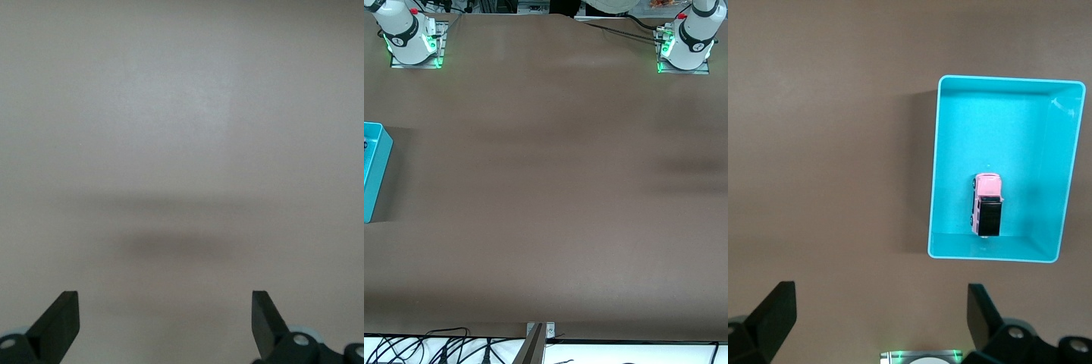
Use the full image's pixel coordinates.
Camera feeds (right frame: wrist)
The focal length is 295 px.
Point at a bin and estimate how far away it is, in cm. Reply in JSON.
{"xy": [994, 129], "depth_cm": 59.6}
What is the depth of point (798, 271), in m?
0.66
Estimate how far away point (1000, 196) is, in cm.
59.1
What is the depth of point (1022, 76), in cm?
57.2
